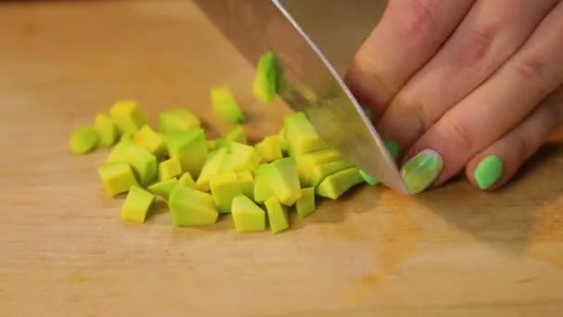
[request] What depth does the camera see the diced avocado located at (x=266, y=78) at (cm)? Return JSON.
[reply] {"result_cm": 40.6}
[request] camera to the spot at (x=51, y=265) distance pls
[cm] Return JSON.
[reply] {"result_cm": 37.0}
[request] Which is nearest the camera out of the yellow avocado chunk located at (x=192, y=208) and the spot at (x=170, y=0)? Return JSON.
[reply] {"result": "yellow avocado chunk located at (x=192, y=208)"}
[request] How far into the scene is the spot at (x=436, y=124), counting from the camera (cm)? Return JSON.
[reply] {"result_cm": 38.4}
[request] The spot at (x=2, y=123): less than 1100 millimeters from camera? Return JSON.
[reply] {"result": true}
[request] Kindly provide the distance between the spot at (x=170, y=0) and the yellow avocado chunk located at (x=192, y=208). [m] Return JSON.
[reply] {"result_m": 0.173}
